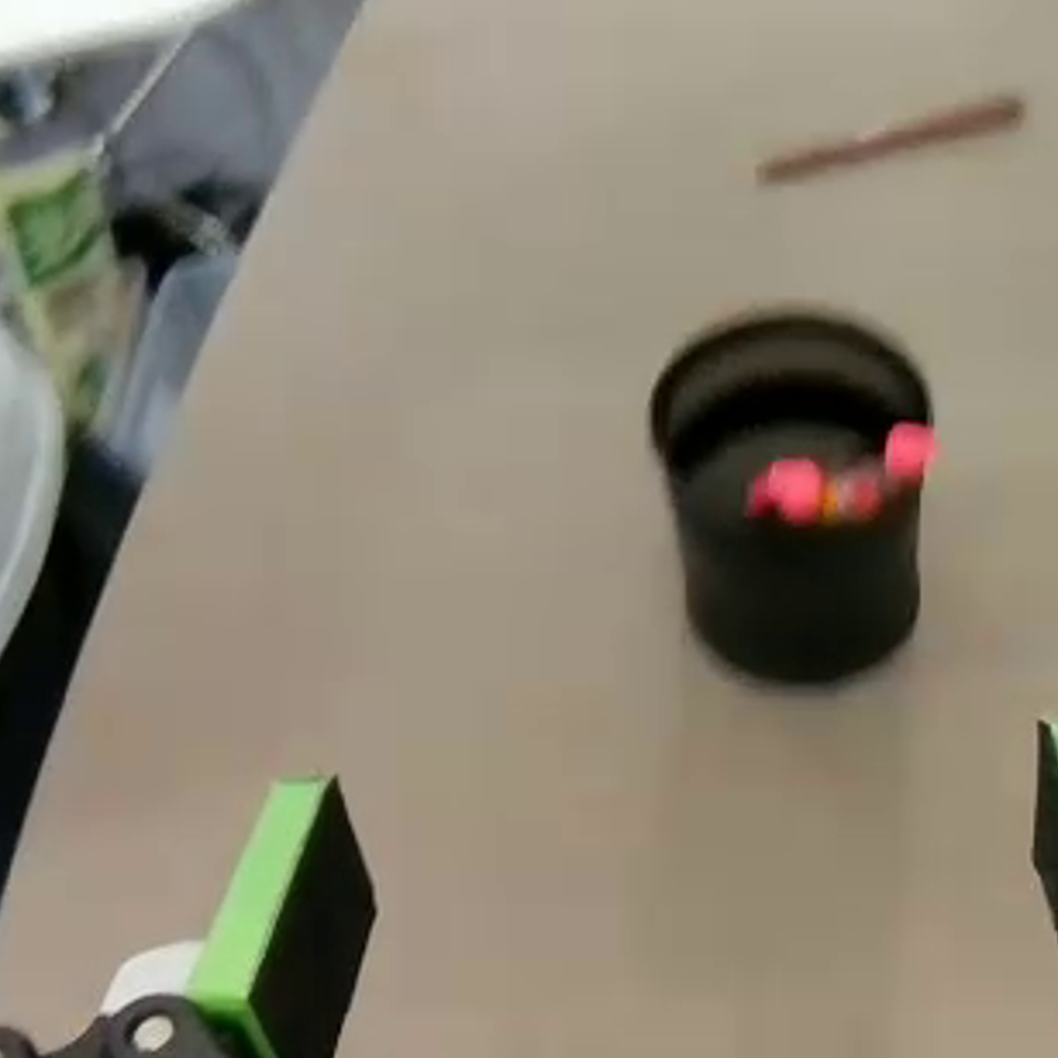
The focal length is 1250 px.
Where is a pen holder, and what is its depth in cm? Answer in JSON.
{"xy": [790, 597], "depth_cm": 36.4}
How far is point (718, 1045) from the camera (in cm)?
33.9
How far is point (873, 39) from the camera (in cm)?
65.5
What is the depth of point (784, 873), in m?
0.371
